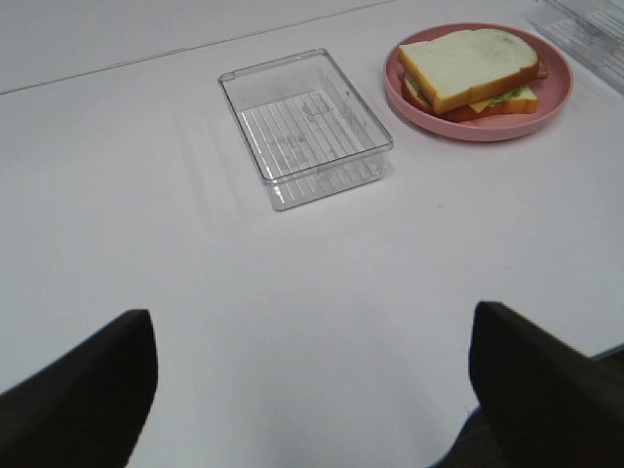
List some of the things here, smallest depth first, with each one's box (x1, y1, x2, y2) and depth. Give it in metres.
- sandwich: [398, 28, 546, 122]; 0.524 m
- pink plate: [384, 22, 572, 141]; 0.548 m
- clear plastic basket: [218, 49, 393, 211]; 0.550 m

